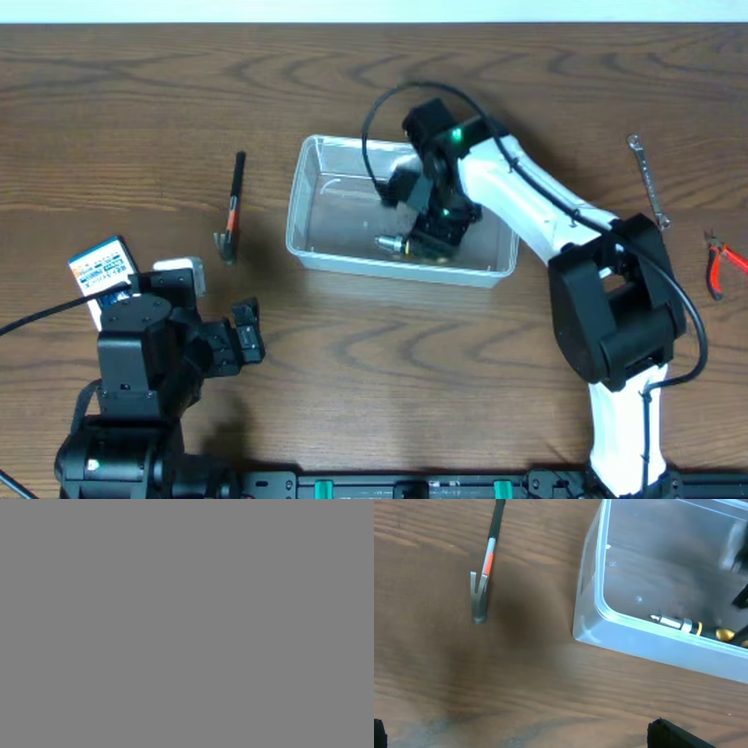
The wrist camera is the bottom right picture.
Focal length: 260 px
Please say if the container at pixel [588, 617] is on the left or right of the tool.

Right.

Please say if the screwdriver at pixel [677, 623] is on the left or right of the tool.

Right.

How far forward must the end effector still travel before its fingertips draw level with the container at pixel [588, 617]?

167 mm.

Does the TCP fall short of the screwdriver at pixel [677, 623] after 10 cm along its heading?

Yep.

